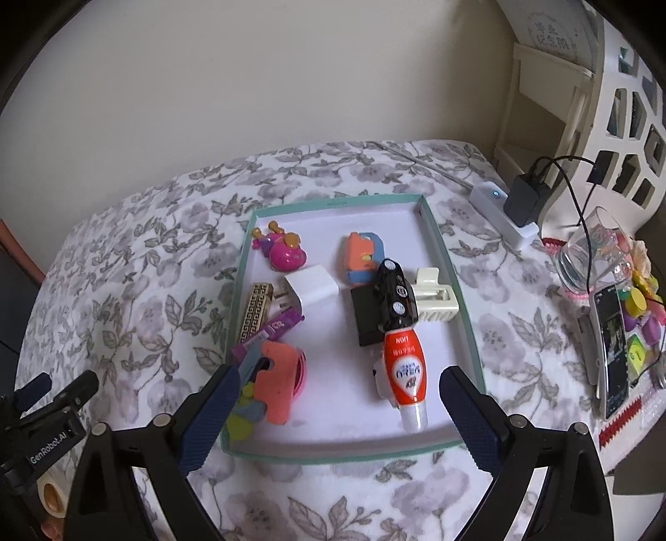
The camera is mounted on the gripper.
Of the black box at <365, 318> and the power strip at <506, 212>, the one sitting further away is the power strip.
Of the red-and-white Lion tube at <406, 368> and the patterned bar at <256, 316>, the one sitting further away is the patterned bar.
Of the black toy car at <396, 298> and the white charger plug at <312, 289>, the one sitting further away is the white charger plug.
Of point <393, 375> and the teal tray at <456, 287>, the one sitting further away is the teal tray at <456, 287>.
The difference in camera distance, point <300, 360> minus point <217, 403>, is 144 millimetres.
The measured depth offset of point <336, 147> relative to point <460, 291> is 215 millimetres.
